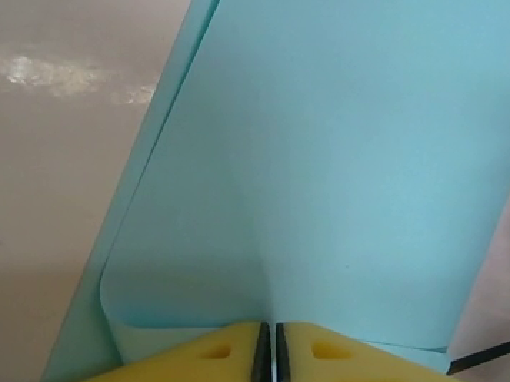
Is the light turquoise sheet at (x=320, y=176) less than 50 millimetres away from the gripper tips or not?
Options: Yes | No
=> Yes
